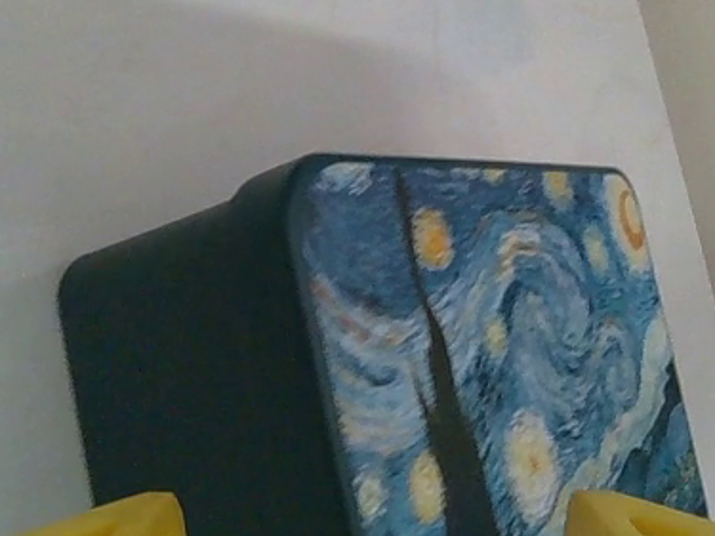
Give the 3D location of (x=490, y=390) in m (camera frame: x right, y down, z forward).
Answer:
(0.027, 0.025, 0.153)

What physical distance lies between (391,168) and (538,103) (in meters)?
0.274

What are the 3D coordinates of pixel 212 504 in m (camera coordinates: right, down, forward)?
(-0.026, 0.042, 0.134)

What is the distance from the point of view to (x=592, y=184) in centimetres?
22.0

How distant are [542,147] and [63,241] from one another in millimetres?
275

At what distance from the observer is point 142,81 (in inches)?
7.65

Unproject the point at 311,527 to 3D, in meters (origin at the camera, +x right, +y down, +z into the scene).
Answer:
(-0.007, 0.041, 0.118)

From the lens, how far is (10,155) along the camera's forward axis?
6.41 inches

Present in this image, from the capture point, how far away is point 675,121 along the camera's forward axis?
62.8cm

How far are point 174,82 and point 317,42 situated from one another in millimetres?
69

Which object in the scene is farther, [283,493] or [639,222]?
[639,222]

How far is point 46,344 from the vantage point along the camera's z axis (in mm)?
162

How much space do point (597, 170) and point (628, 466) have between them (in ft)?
0.285

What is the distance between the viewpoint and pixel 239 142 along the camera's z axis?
21.7 centimetres

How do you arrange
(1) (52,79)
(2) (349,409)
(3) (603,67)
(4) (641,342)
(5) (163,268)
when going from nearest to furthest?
1. (2) (349,409)
2. (5) (163,268)
3. (1) (52,79)
4. (4) (641,342)
5. (3) (603,67)

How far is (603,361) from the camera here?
0.200 m

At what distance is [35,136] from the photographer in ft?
0.552

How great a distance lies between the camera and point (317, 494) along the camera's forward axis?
0.385 feet

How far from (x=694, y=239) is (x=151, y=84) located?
48.4 cm

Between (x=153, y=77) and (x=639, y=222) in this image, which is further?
(x=639, y=222)

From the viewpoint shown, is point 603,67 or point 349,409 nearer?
point 349,409

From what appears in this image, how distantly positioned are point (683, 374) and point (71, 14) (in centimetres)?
43.6

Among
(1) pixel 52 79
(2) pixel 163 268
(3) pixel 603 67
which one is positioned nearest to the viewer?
(2) pixel 163 268
